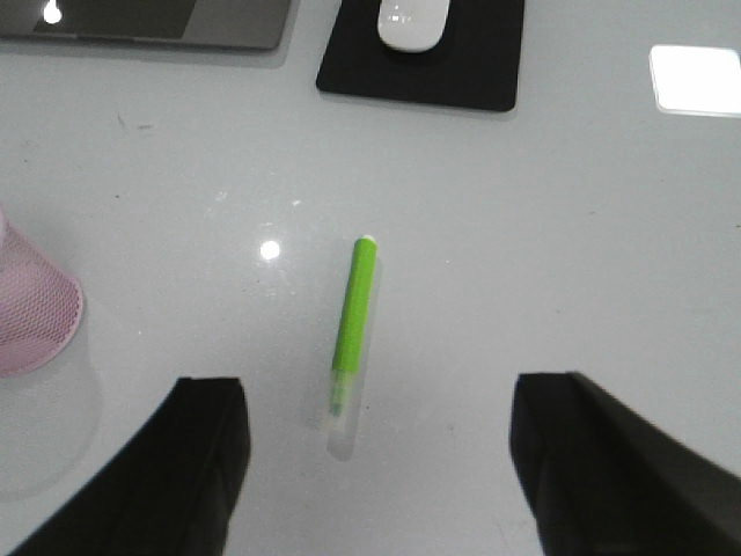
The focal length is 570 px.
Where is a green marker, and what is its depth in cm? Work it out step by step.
Pixel: (349, 350)
Endpoints: (338, 415), (365, 235)
Apparent size = sqrt((365 - 338)**2 + (415 - 235)**2) = 182 px
Real size ~ 12.0 cm
Distance from the camera = focal length * real size / apparent size = 570 * 12.0 / 182 = 37.6 cm
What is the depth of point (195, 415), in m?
0.10
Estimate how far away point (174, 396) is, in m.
0.10
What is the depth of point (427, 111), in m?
0.47
